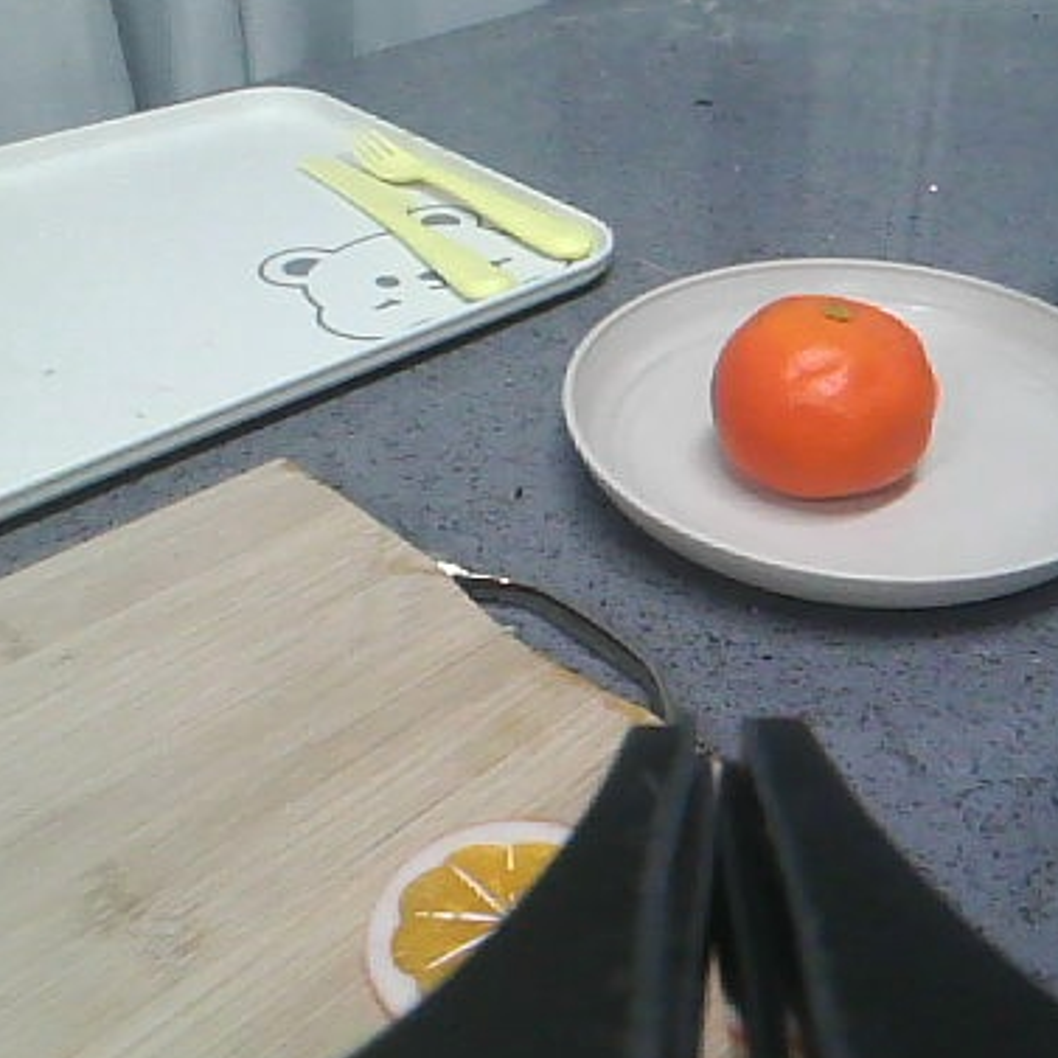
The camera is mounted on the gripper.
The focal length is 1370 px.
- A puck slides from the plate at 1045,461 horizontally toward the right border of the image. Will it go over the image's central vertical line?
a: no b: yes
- a
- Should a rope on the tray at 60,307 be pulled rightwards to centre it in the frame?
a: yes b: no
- a
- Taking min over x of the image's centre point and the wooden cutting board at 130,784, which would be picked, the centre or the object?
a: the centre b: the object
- b
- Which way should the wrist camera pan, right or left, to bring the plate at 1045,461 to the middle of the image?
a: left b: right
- b
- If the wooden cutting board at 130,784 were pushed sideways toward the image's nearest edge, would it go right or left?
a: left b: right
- a
